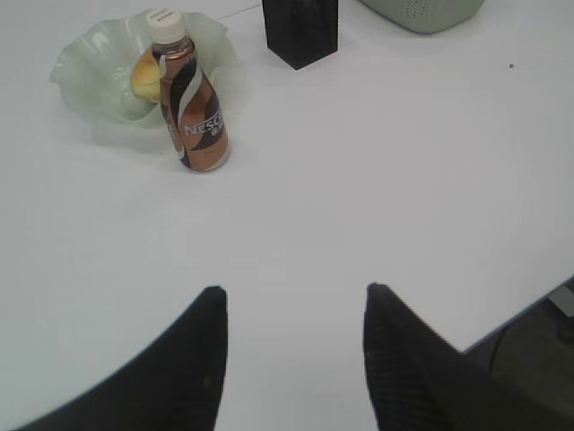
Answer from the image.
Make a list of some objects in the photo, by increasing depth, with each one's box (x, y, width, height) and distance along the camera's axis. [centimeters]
brown Nescafe bottle: [146, 9, 84, 163], 41.2 cm
yellow bread bun: [130, 47, 31, 55], 49.5 cm
black box: [263, 0, 75, 69], 55.5 cm
light green bowl: [50, 11, 186, 117], 55.8 cm

